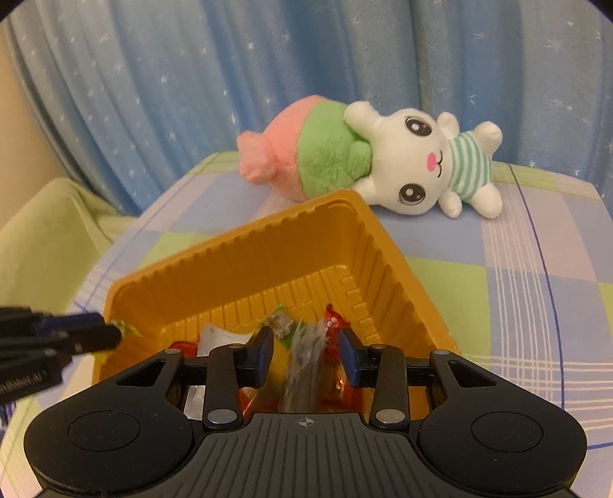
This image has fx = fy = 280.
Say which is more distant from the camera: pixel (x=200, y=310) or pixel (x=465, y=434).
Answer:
pixel (x=200, y=310)
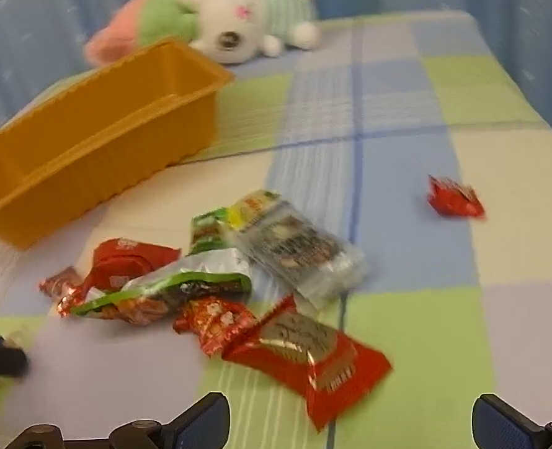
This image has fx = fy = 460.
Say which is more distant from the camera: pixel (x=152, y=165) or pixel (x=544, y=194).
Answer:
pixel (x=152, y=165)
